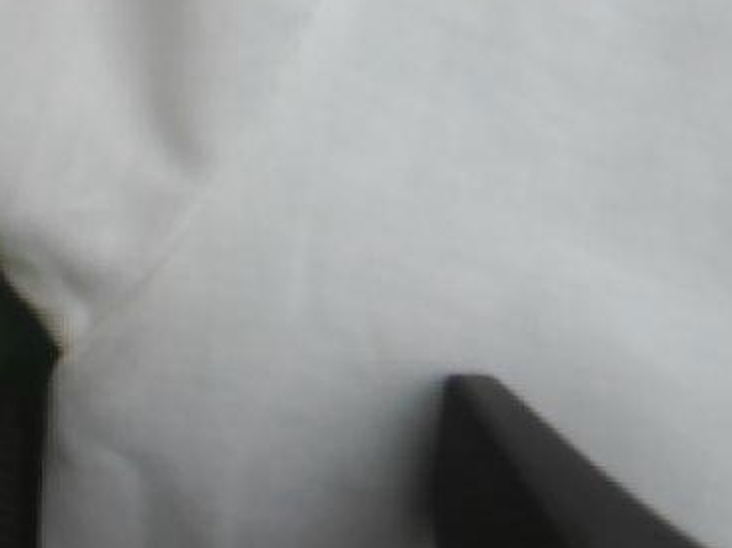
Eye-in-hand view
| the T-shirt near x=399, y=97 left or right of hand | Right. |
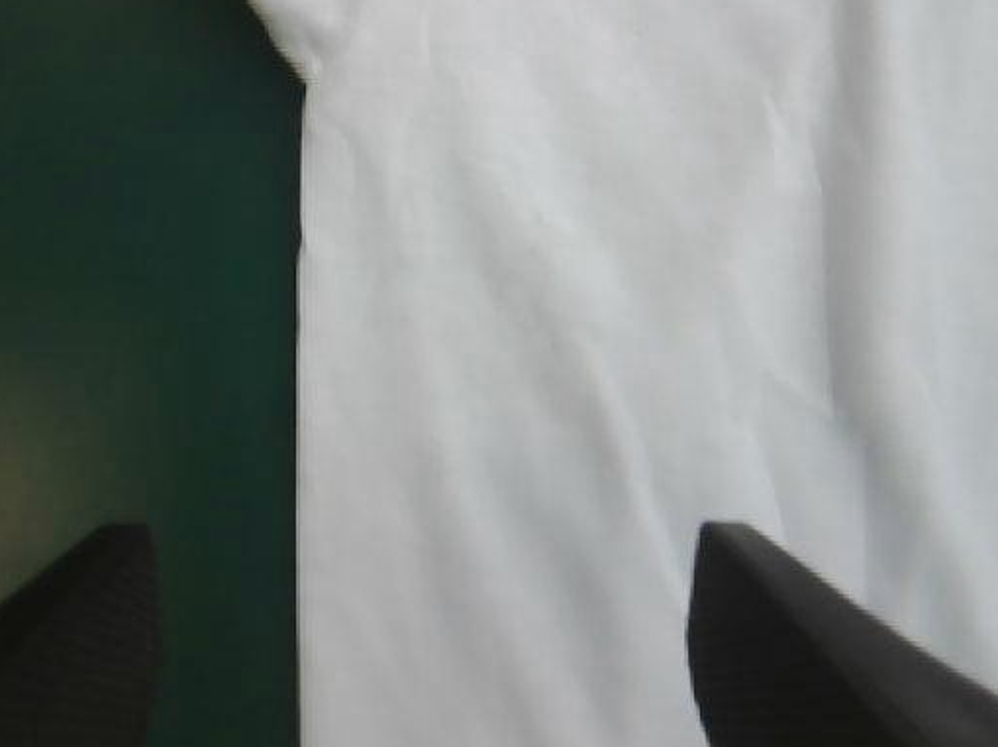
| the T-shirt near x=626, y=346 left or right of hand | Right. |
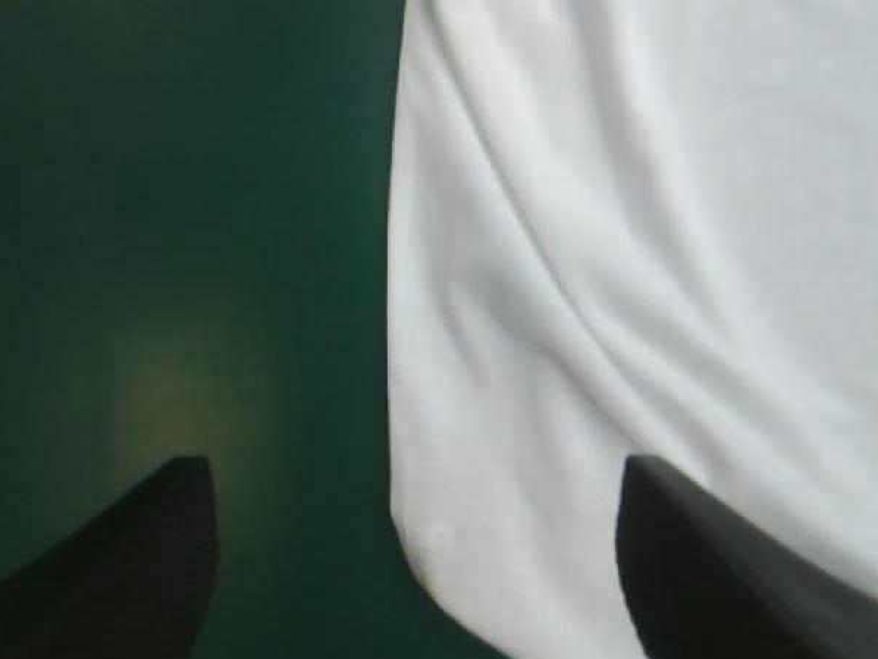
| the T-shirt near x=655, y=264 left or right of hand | Right. |
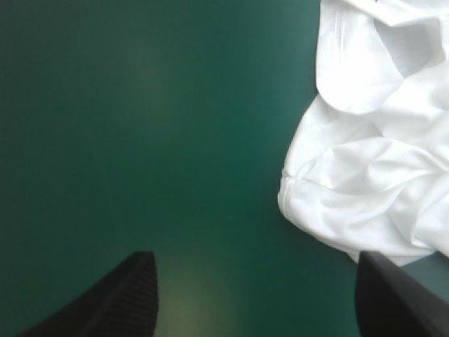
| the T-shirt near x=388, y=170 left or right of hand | Right. |
